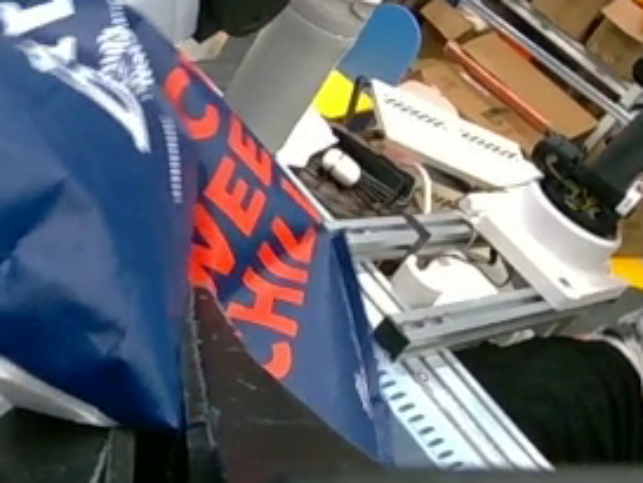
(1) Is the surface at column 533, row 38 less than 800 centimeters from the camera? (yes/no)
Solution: yes
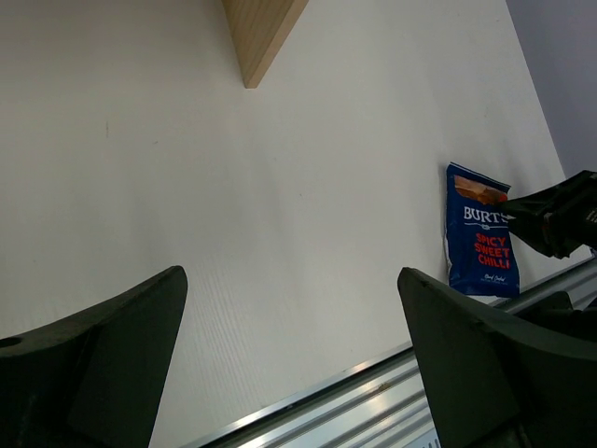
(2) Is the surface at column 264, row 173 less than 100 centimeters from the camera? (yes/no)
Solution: yes
